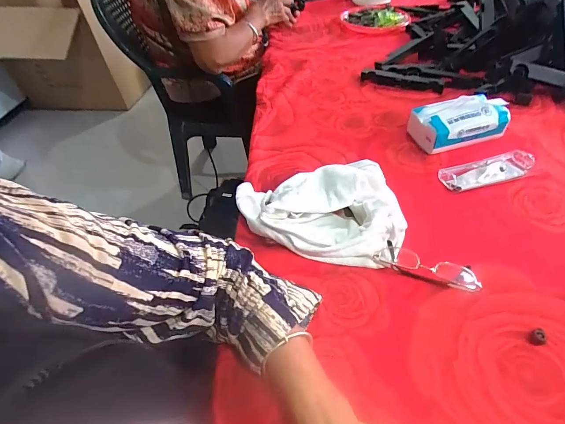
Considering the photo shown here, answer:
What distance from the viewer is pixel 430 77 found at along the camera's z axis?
2.380 feet

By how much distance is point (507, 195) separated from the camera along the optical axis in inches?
18.28

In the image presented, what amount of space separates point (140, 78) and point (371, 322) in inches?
65.21

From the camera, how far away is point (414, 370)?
33.0cm

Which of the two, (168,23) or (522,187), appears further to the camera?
(168,23)

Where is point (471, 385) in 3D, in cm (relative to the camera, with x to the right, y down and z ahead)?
(19.2, 17.5, 30.9)

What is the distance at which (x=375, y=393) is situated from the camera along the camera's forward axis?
1.060ft

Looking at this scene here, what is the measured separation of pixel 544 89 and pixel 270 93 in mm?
593

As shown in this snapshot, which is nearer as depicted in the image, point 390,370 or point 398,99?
point 390,370

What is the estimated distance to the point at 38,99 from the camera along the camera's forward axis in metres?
1.78

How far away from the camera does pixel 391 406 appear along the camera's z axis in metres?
0.31

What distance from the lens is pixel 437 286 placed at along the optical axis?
388 millimetres

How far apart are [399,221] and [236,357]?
9.93 inches

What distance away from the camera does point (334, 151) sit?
0.60 metres

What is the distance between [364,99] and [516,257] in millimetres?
469

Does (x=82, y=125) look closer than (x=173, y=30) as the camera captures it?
No

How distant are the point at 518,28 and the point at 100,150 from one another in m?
1.58

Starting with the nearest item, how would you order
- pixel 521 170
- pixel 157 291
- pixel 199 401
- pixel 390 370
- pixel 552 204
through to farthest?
pixel 157 291 < pixel 390 370 < pixel 199 401 < pixel 552 204 < pixel 521 170

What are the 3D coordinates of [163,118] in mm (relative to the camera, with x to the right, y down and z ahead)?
(-544, -436, 1632)

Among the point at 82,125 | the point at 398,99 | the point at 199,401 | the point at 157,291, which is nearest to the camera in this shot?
the point at 157,291

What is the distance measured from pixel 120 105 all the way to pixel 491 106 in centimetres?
172.2

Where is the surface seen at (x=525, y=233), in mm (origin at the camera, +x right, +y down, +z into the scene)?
(340, 30, 417)

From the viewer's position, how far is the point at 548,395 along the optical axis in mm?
291
